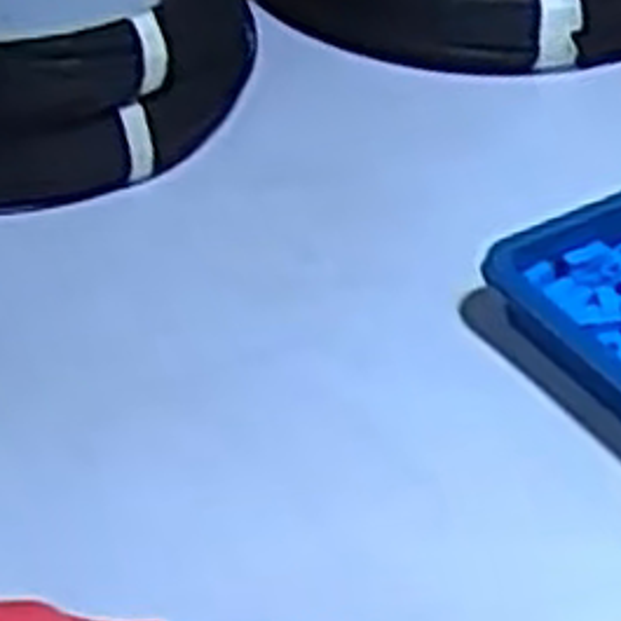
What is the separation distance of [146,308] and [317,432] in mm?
107

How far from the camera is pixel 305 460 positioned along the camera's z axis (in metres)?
0.73

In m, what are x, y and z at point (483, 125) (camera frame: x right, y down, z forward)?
(0.098, -0.104, 0.921)

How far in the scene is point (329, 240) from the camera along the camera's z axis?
0.82 metres

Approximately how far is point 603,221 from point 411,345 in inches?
4.52

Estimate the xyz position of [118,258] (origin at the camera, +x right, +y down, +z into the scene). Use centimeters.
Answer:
(-9.2, -2.5, 79.5)

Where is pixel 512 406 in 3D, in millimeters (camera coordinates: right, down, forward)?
(92, 44, 739)

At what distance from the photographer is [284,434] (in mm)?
734

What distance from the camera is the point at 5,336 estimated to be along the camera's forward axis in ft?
2.47

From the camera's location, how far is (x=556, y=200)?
0.82 meters

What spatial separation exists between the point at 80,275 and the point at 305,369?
11.9 cm

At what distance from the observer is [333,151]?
88.6cm

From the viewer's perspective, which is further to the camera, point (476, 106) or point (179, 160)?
point (476, 106)

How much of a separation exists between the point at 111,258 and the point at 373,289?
128 millimetres

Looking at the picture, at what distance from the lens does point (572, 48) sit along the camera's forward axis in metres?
0.94

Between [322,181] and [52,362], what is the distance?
196 mm

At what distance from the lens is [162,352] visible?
0.76 meters

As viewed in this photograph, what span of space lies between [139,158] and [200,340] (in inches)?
4.51

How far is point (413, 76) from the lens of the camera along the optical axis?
0.94 m
